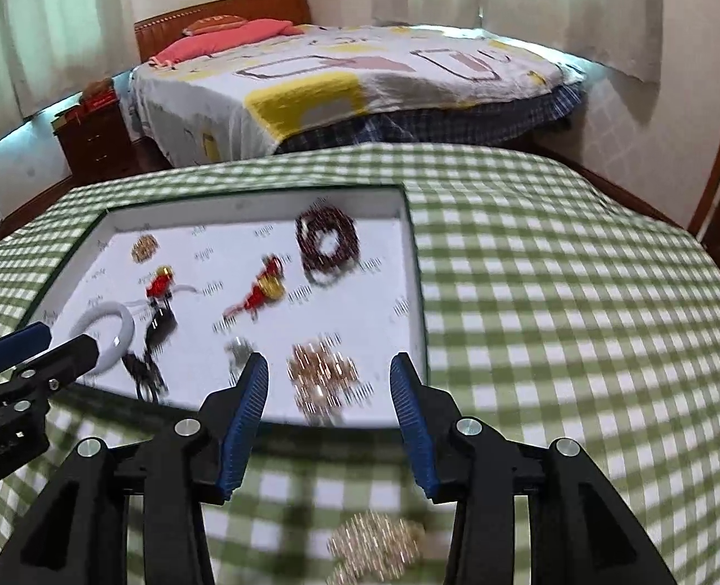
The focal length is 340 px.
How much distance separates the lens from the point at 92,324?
227mm

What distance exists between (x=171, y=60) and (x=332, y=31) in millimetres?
964

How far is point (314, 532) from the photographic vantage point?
139mm

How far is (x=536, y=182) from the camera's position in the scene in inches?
15.58

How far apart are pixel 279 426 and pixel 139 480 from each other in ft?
0.32

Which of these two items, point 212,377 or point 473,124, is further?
point 473,124

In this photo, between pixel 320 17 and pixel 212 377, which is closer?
pixel 212 377

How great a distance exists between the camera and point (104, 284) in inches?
10.32

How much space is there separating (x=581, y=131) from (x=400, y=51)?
98.3 cm

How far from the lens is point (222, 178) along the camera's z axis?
1.331ft

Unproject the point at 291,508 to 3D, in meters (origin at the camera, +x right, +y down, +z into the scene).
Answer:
(-0.032, 0.111, 0.148)

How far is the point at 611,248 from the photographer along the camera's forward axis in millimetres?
278

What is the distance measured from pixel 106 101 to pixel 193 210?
198.3 centimetres

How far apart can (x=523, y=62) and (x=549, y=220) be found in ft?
3.51

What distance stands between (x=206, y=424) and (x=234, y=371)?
0.438 ft

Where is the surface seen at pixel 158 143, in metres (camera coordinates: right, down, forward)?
(-0.918, -0.687, 1.268)

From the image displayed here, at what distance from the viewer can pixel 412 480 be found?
0.16 metres

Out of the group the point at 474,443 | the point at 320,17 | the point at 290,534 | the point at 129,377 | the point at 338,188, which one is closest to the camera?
the point at 474,443

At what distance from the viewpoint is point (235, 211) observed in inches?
12.02

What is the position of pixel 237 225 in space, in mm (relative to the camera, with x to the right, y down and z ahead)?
(-117, -65, 310)

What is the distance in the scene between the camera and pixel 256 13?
1827 mm

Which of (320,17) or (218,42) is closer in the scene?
(218,42)

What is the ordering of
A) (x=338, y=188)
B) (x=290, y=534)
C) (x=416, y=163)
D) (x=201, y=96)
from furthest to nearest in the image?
(x=201, y=96) → (x=416, y=163) → (x=338, y=188) → (x=290, y=534)
